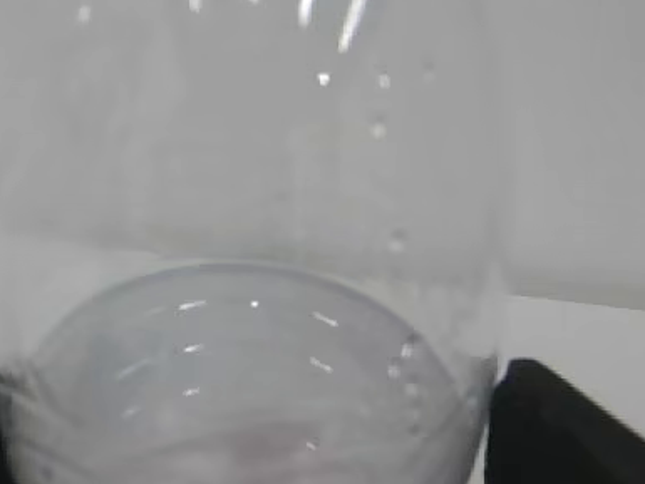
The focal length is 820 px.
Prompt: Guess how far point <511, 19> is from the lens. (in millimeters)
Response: 301 millimeters.

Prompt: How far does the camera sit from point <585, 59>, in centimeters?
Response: 30.9 centimeters.

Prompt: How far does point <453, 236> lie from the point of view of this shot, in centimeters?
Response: 34.4 centimeters.

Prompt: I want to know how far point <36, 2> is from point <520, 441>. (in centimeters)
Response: 26.9 centimeters.

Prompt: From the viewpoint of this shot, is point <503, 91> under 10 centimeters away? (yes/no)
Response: No.

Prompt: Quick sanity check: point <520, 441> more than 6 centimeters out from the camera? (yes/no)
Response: Yes.

